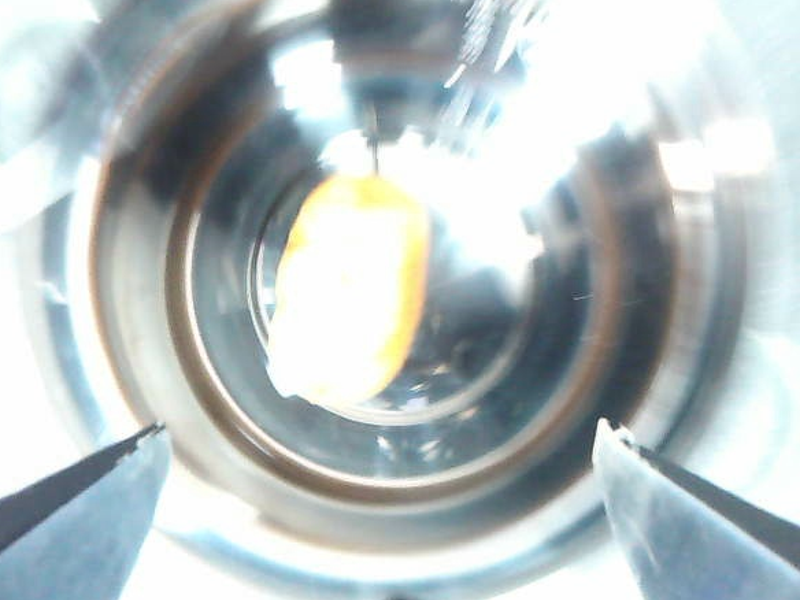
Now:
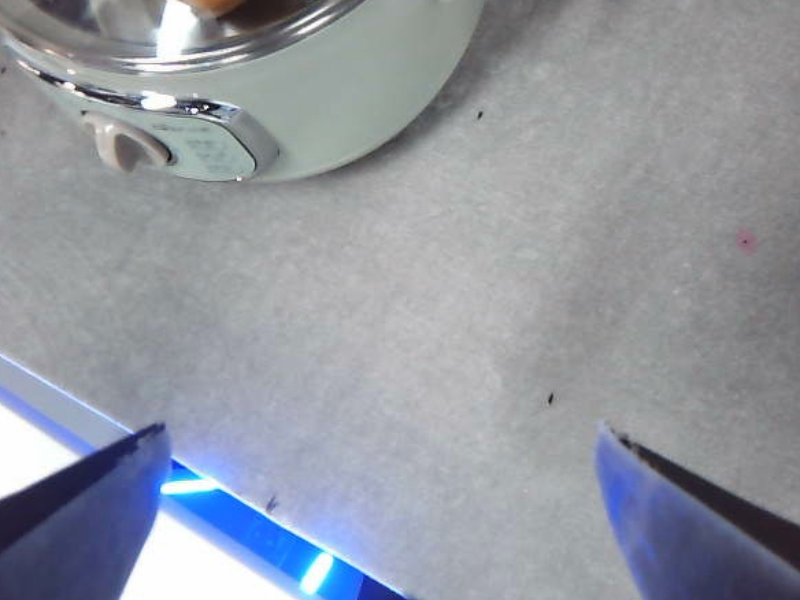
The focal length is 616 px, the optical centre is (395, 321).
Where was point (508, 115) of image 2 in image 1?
hidden
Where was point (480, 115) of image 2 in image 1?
hidden
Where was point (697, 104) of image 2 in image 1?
out of view
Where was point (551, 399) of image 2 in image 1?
out of view
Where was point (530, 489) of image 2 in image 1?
out of view
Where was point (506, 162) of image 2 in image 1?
hidden
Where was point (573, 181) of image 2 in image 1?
hidden
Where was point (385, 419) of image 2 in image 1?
out of view
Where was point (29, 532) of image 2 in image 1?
on the gripper
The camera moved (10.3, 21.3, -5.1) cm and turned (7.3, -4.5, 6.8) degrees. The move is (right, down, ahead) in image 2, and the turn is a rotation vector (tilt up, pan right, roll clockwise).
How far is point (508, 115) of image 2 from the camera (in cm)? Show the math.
Match in image 1: hidden, so can't triangulate
Estimated depth ≈ 35.8 cm
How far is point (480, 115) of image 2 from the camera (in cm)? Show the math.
Match in image 1: hidden, so can't triangulate
Estimated depth ≈ 36.2 cm
